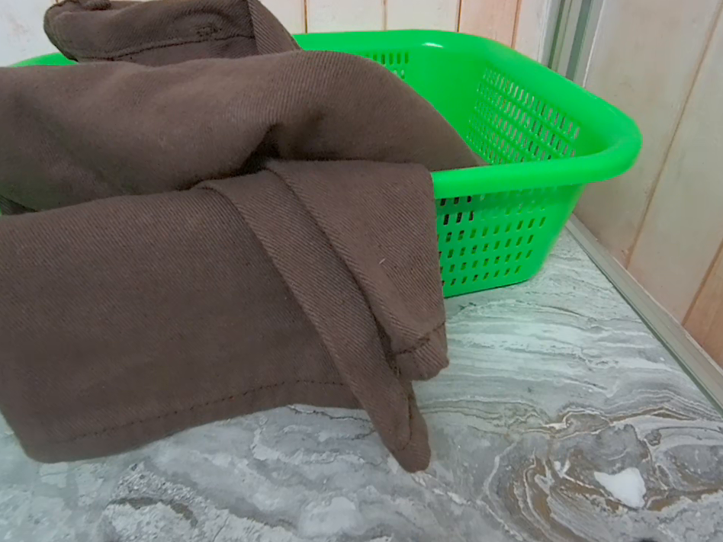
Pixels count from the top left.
Please estimate how far the surface at column 530, row 314 lies from the surface at column 144, row 495. Answer in centimetres. Leave out the unit. 22.5
The surface at column 599, row 488 and the surface at column 658, row 17: which is further from the camera? surface at column 658, row 17
Quick check: how far is the surface at column 380, row 206 from the surface at column 658, row 17? Answer in centimetres. Leave out the unit. 31.3
How far does the camera sit from the surface at column 144, row 495? Answer in centimetres. Leave out the unit. 22.2
Taking depth into account, what's the distance between the surface at column 239, row 306 and the surface at column 245, row 469? Answer in centimetres. Leave out the unit. 7.3
Distance of the surface at column 530, row 314 from the lens? Answer in centimetres. Leave out the unit. 31.0
